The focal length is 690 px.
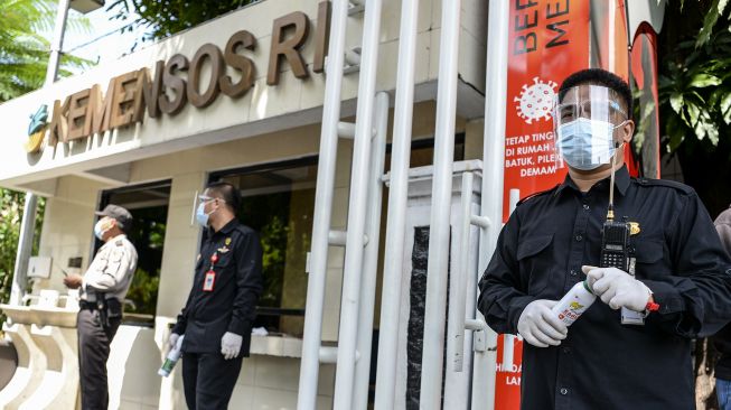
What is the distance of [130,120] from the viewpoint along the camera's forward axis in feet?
19.2

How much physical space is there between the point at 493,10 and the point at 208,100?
2632 millimetres

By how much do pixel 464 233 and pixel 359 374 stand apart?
86 cm

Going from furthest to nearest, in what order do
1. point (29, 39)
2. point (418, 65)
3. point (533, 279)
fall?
point (29, 39) → point (418, 65) → point (533, 279)

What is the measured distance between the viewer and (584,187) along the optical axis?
2.04m

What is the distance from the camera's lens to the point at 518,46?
3.76 meters

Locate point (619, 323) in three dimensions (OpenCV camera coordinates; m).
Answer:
(0.66, 0.31, 1.81)

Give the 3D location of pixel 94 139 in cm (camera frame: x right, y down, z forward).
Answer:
(-247, -60, 631)

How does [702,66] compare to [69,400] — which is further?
[69,400]

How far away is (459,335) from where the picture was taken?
2.82 metres

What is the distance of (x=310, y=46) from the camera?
15.4 feet

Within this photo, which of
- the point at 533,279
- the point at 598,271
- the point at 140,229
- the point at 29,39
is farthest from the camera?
the point at 29,39

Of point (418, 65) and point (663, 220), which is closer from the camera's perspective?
point (663, 220)

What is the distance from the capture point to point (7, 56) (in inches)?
551

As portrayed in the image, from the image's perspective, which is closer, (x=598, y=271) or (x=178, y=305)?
(x=598, y=271)

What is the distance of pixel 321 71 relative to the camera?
4535 millimetres

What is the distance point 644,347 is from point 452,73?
66.5 inches

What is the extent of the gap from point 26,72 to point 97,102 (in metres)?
9.05

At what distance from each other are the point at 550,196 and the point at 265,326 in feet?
14.9

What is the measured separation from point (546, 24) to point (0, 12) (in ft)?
43.0

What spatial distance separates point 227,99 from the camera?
514cm

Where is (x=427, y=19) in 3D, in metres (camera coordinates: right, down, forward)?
(0.37, -1.10, 4.11)

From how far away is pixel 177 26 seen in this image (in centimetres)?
837
